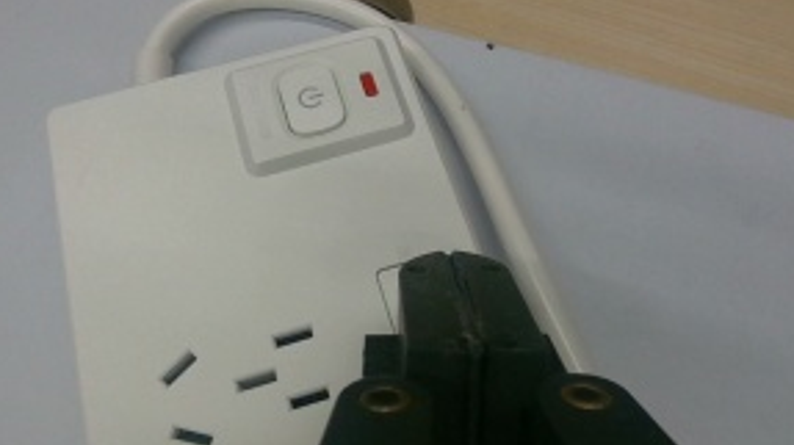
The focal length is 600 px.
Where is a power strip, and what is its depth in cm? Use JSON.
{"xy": [255, 186], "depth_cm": 13.1}
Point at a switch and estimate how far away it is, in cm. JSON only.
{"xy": [308, 89], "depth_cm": 13.7}
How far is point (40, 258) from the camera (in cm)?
15.3
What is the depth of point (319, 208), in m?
0.129
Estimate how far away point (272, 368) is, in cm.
11.8
